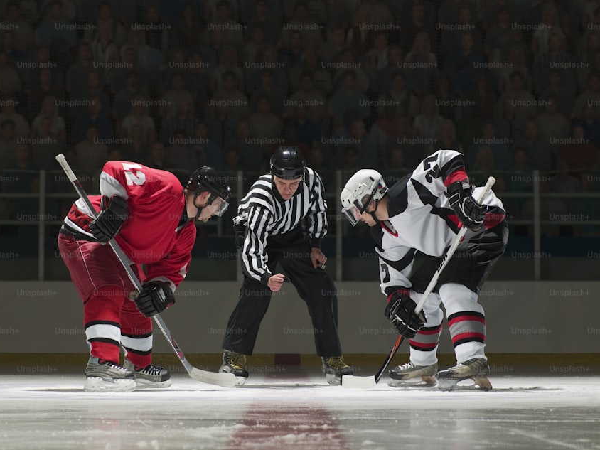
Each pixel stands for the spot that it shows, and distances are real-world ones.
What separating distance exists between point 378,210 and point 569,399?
180cm

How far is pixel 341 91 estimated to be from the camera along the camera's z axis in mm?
15335

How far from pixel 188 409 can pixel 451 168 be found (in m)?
2.44

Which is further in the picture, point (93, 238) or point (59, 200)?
point (59, 200)

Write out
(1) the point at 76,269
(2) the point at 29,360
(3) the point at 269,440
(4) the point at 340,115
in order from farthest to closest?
(4) the point at 340,115 > (2) the point at 29,360 > (1) the point at 76,269 > (3) the point at 269,440

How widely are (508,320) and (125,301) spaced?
166 inches

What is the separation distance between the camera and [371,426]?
5.72 meters

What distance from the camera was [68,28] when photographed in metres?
16.0

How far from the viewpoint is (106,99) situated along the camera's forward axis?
15222 mm

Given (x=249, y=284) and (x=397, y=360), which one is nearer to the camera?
(x=249, y=284)

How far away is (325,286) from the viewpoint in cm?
997

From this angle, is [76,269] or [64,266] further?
[64,266]

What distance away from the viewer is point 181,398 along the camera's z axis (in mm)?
7810

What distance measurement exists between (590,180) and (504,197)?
622 millimetres

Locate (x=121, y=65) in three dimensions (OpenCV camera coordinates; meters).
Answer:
(-1.41, -1.27, 15.64)

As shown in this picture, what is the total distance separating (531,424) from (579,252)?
297 inches

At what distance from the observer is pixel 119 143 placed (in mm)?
14207

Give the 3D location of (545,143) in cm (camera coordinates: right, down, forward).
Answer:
(179, -59, 1443)

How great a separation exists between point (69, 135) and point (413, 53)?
3002mm

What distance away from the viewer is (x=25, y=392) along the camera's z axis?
334 inches

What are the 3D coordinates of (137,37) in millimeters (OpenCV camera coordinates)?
(-1321, -1526, 16069)

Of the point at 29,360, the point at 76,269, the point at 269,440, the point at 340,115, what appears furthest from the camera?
the point at 340,115

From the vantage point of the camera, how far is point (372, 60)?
15886 mm
